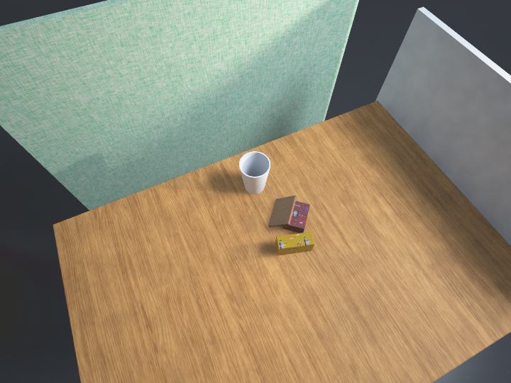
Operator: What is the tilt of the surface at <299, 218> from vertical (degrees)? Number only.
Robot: 90
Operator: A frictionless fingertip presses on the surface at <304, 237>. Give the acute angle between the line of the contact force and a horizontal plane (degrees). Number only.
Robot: 90
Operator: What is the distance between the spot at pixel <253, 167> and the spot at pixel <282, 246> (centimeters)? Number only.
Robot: 25.4
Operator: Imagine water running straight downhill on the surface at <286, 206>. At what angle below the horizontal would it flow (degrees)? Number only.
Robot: 43
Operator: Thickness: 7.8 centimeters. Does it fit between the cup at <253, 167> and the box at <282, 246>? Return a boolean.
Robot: True
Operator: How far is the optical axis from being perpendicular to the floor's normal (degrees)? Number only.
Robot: 61
